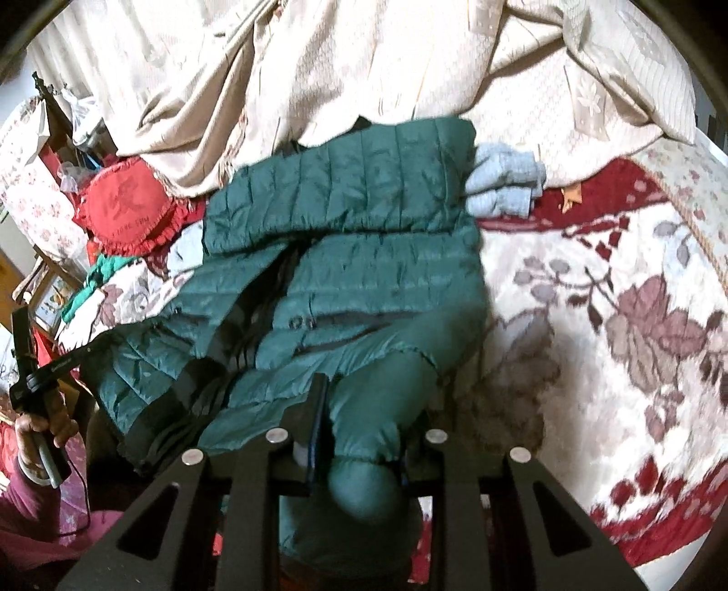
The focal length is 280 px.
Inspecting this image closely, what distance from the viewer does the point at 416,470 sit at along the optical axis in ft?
0.229

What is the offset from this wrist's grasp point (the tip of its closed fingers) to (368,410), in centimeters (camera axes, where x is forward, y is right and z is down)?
(-3.9, 0.4, -0.2)

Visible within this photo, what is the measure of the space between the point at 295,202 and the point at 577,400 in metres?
0.370

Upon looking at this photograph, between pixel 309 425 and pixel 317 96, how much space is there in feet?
1.769

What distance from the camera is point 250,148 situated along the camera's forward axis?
48.7 centimetres

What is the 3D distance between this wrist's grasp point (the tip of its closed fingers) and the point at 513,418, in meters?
0.126

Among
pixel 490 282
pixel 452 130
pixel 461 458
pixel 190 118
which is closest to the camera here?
pixel 461 458

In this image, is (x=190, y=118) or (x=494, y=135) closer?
(x=494, y=135)

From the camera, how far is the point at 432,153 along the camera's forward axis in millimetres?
279

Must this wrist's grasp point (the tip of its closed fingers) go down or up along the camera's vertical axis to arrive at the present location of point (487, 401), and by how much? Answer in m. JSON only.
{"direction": "down", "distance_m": 0.031}

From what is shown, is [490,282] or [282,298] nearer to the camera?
[490,282]

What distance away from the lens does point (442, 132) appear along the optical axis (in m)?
0.279

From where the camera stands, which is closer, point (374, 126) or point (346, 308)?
point (346, 308)

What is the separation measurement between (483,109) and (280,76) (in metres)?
0.359

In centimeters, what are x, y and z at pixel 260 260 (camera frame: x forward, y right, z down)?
(36.2, -12.5, -6.7)

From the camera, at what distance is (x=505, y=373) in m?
0.187

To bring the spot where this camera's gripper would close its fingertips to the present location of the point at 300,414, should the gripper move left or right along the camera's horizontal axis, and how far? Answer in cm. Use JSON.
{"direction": "left", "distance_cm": 1.9}

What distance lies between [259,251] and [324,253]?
124mm

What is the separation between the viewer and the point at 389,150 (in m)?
0.309

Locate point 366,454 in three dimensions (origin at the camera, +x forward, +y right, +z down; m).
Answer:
(0.075, 0.004, 0.043)

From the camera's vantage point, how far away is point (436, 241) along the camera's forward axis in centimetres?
27.6

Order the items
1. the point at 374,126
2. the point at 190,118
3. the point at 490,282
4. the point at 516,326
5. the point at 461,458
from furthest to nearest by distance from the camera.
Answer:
the point at 190,118
the point at 374,126
the point at 490,282
the point at 516,326
the point at 461,458

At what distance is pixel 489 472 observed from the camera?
0.064m

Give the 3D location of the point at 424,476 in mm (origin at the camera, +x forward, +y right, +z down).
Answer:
(67, 20, 47)

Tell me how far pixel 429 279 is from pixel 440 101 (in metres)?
0.319

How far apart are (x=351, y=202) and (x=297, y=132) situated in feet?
0.912

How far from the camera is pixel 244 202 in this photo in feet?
1.311
